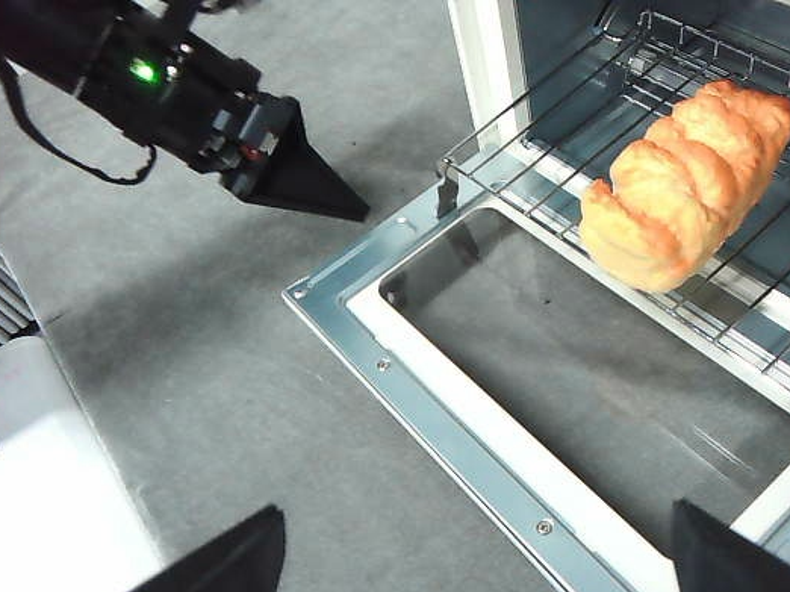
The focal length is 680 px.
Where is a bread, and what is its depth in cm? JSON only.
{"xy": [687, 180], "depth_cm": 28.0}
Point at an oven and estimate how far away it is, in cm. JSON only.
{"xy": [765, 392], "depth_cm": 32.1}
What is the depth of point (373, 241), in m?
0.410
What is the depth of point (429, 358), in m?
0.360
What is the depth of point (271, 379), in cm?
41.2
